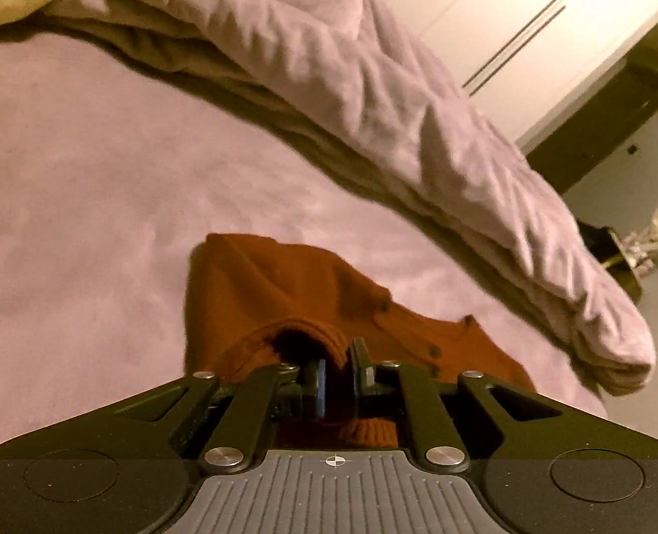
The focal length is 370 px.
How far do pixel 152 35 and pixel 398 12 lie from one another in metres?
1.670

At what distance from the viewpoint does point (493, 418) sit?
71 mm

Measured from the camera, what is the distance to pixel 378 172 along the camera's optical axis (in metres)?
0.498

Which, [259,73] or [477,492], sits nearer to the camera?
[477,492]

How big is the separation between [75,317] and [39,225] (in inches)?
2.92

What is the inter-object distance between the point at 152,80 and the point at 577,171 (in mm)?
3250

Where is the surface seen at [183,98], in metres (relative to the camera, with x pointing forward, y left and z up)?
(0.380, 0.168, 0.194)

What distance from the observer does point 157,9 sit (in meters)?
0.324

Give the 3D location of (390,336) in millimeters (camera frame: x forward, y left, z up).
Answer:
(336, -56, -63)

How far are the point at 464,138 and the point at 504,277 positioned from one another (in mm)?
245

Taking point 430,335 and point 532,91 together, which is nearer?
point 430,335

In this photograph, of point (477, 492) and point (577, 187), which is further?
point (577, 187)

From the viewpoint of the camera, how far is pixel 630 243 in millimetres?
1590

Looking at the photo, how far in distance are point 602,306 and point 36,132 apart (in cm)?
84.7

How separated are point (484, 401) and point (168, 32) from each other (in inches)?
18.42

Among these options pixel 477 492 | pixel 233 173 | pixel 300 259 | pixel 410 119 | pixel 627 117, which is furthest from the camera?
pixel 627 117

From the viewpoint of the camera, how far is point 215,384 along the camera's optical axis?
91mm

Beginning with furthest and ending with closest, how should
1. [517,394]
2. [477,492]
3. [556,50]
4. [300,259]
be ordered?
[556,50], [300,259], [517,394], [477,492]

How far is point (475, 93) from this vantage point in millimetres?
1770

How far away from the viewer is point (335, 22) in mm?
549

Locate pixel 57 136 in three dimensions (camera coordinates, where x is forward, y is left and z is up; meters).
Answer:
(0.241, 0.229, 0.108)

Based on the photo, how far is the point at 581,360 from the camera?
67.0 cm

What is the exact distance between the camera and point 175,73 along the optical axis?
39.8 centimetres
